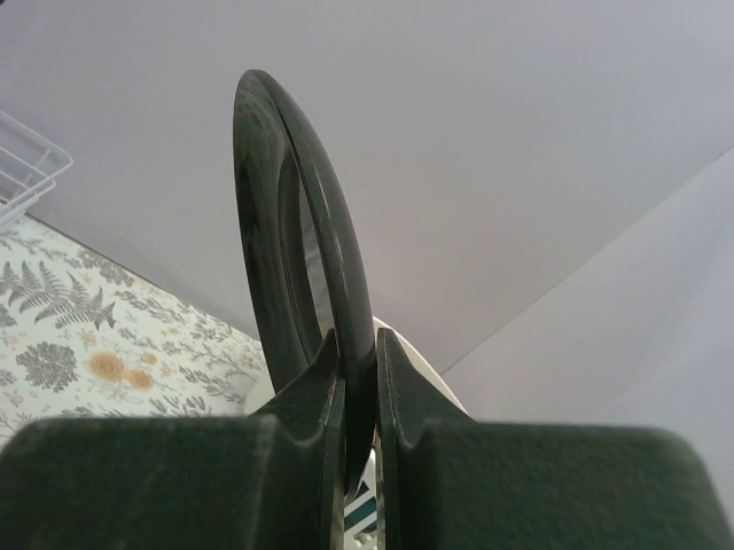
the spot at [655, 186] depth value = 73.3 centimeters
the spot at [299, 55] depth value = 56.6 centimeters
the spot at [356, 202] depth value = 68.6 centimeters
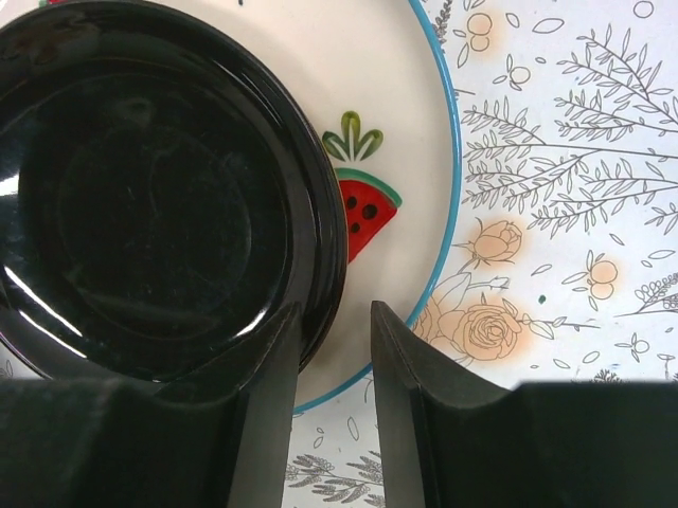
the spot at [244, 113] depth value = 14.2 centimeters
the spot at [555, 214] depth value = 16.5 centimeters
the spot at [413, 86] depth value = 14.0 centimeters
